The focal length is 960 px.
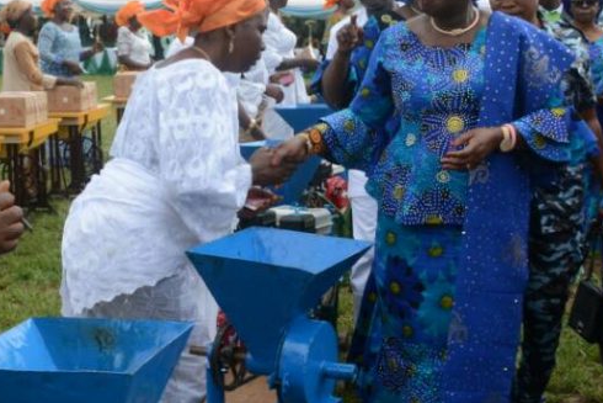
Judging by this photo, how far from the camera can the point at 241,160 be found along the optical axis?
322 cm

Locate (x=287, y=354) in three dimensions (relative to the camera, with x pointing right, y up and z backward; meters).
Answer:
(-0.04, -0.42, -2.63)

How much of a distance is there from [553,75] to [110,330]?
6.49 feet

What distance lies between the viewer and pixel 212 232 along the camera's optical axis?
3.02m

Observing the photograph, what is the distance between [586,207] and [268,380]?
222 cm

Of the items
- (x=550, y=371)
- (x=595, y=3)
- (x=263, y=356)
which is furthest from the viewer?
(x=595, y=3)

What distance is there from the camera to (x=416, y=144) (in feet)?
10.9

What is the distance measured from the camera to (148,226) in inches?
120

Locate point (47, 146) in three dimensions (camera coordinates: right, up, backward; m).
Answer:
(-2.83, 0.62, -10.57)

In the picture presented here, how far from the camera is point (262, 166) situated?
3.39 metres

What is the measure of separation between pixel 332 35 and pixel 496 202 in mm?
3640

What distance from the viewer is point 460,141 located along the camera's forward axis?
316cm

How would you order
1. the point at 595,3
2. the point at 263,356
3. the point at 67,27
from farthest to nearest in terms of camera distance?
the point at 67,27
the point at 595,3
the point at 263,356

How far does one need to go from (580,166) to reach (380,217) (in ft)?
2.88

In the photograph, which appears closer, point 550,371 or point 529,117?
point 529,117

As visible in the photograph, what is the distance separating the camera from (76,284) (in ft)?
10.2

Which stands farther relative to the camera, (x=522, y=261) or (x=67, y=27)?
(x=67, y=27)

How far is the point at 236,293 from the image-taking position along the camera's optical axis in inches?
104

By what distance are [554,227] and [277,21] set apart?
656 centimetres

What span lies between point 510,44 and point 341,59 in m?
1.43

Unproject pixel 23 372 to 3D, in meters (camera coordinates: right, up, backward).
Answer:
(-0.47, -0.29, -1.63)

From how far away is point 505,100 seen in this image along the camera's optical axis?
3245mm

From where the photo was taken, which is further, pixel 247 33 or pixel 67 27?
pixel 67 27
